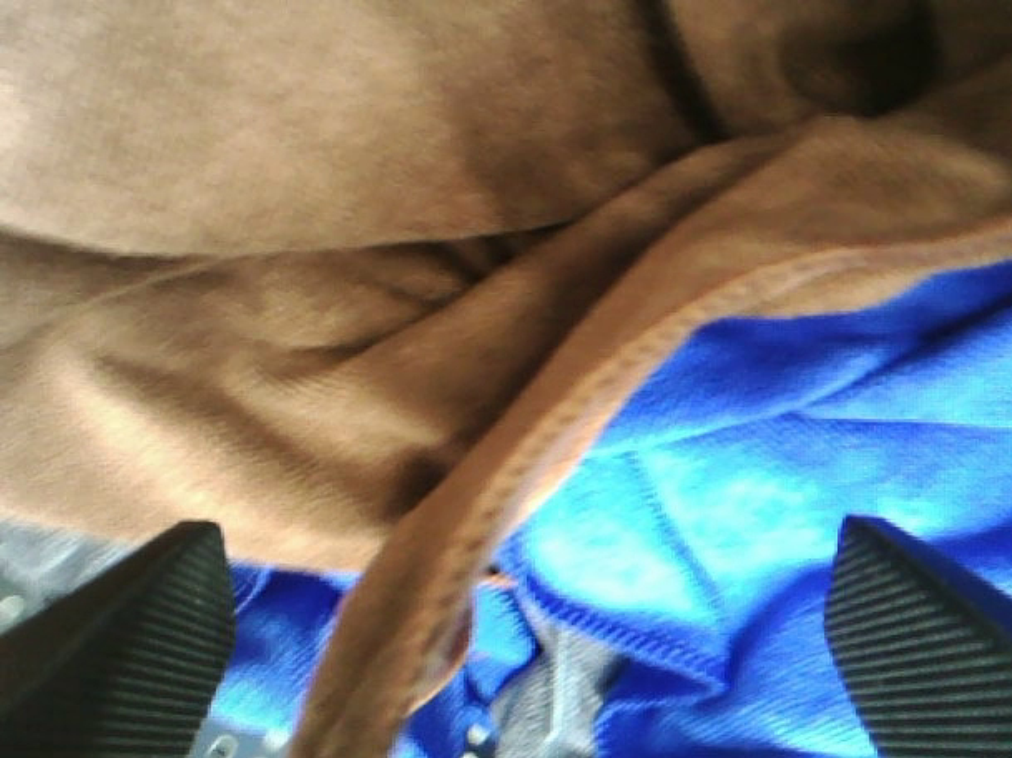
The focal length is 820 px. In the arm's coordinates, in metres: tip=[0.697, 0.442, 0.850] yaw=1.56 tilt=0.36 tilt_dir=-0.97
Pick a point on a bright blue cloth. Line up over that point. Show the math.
Bright blue cloth: pixel (798, 434)
Where the gripper would land: (594, 411)
Offset right in the image ≈ 0.037 m
Offset up in the image ≈ 0.000 m
Image right, in the arm's axes = (cos(yaw), sin(yaw)) = (cos(1.56), sin(1.56)) = (0.011, 1.000)
Image up, in the arm's axes = (-sin(yaw), cos(yaw)) = (-1.000, 0.011)
Move = offset right * image right + offset up * image up = 0.037 * (0.011, 1.000) + 0.000 * (-1.000, 0.011) = (0.000, 0.037) m
New position = tip + move = (0.697, 0.442) + (0.000, 0.037) = (0.697, 0.479) m
Length of the move = sqrt(0.000^2 + 0.037^2) = 0.037 m
Lined up before the move (within 0.02 m)? 0.037 >= 0.02, so no
